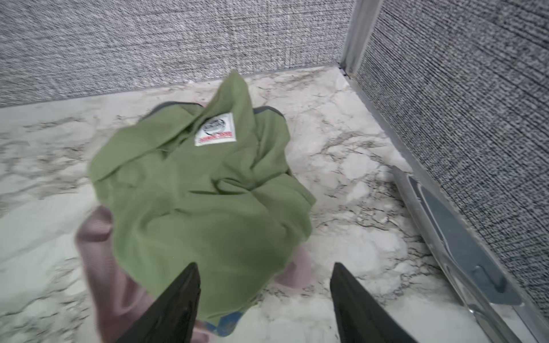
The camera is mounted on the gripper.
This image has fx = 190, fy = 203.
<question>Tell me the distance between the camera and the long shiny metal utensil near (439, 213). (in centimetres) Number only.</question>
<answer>22.1</answer>
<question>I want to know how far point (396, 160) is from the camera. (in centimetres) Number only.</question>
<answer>29.2</answer>
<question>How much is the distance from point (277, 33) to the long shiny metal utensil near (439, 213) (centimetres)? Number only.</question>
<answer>41.0</answer>
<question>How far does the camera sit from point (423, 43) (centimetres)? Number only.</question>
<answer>30.7</answer>
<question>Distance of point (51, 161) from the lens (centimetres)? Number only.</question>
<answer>30.1</answer>
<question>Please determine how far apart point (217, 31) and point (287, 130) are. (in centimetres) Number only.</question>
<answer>29.8</answer>
